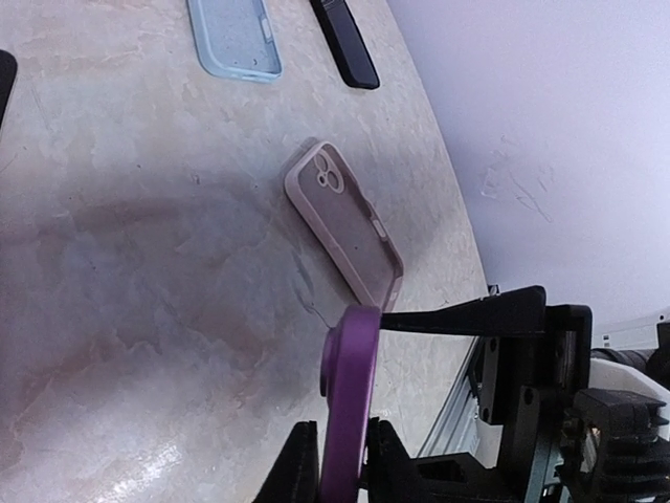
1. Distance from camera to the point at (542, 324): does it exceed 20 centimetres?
No
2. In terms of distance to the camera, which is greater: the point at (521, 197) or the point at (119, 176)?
point at (521, 197)
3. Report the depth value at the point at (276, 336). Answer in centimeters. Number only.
22.2
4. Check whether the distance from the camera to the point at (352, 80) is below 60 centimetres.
Yes
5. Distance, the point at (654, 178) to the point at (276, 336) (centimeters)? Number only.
73.1
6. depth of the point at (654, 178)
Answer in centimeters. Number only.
51.1
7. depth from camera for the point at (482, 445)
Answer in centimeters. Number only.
49.4
